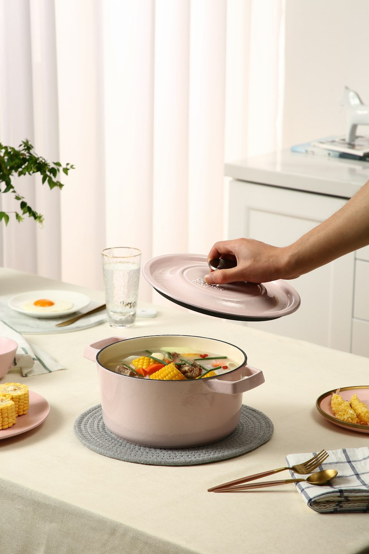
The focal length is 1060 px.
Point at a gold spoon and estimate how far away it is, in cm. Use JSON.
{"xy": [310, 479], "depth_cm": 145.1}
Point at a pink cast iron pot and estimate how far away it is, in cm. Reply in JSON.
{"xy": [171, 397], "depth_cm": 151.6}
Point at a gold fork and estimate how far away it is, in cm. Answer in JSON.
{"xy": [295, 468], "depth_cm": 147.6}
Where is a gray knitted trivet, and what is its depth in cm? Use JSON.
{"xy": [193, 455], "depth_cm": 153.7}
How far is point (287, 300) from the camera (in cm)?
167.4
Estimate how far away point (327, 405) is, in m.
1.696
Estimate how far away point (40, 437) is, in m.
1.607
